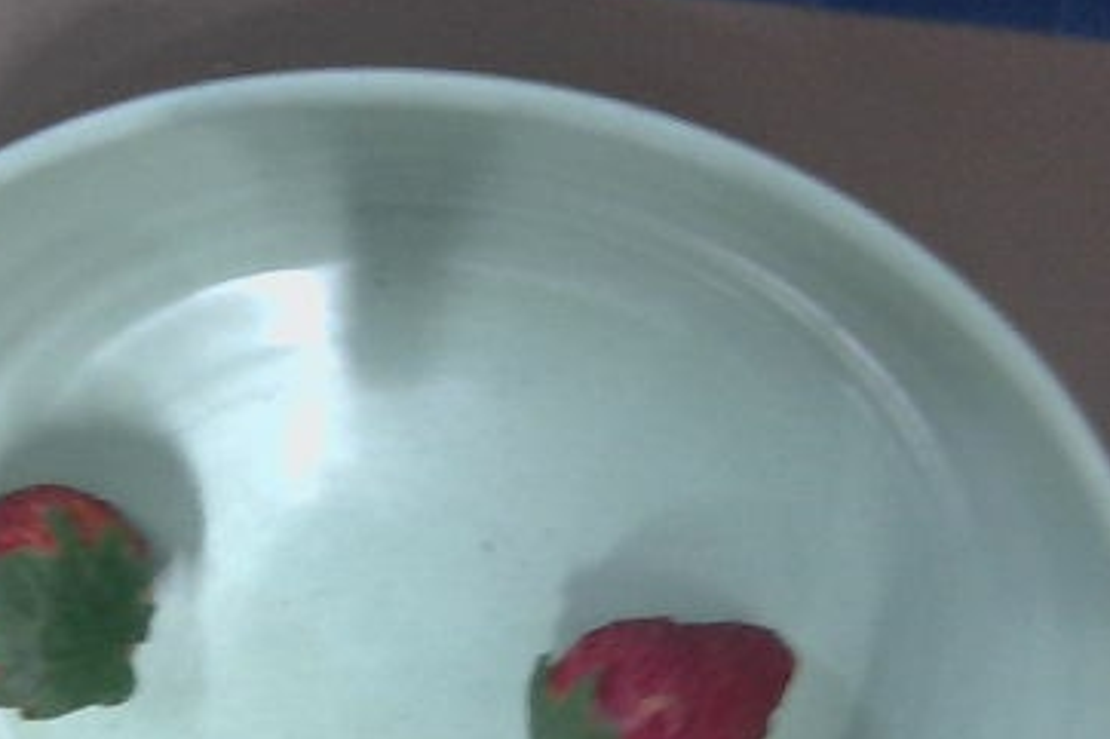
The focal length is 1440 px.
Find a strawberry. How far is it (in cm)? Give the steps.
Location: (648, 716)
Opposite edges: (532, 728), (768, 728)
Apparent size = 768 − 532 = 236 px
Real size ≈ 3.3 cm
Depth = focal length × real size ÷ apparent size = 1440 × 3.3 ÷ 236 = 20.1 cm
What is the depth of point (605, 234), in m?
0.161
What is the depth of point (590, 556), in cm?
19.7
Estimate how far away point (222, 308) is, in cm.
17.8
